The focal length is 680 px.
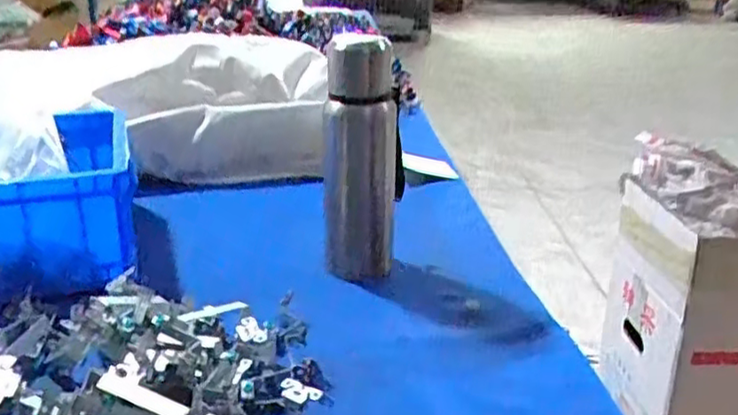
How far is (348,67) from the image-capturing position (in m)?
0.610

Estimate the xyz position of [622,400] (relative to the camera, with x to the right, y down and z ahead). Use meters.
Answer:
(0.454, 0.346, 1.227)

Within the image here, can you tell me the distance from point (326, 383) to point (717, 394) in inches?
30.38

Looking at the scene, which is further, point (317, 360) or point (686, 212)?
point (686, 212)

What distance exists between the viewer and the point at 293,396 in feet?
1.655

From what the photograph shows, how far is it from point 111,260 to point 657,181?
37.98 inches

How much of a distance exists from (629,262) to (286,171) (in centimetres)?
57.8

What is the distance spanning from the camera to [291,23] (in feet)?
5.051

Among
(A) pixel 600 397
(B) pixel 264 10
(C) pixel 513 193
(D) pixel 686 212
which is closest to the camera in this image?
(A) pixel 600 397

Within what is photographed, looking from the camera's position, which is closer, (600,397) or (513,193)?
(600,397)

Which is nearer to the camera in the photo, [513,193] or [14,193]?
[14,193]

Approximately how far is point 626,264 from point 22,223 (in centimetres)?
89.5

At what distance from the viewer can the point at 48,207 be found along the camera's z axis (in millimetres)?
616

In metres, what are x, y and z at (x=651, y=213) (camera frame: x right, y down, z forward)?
(0.458, 0.009, 1.111)

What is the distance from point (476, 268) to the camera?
697 mm

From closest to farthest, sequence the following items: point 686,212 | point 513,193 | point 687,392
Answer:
1. point 687,392
2. point 686,212
3. point 513,193

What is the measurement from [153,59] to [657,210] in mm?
819

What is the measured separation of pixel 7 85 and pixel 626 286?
0.976 meters

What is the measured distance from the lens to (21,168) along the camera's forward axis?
680 millimetres

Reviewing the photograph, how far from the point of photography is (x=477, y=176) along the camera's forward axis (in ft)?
7.530

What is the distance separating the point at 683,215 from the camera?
115.3 cm

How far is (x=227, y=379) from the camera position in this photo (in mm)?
544

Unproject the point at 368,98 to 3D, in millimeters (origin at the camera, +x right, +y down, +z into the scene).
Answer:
(0, -99, 623)
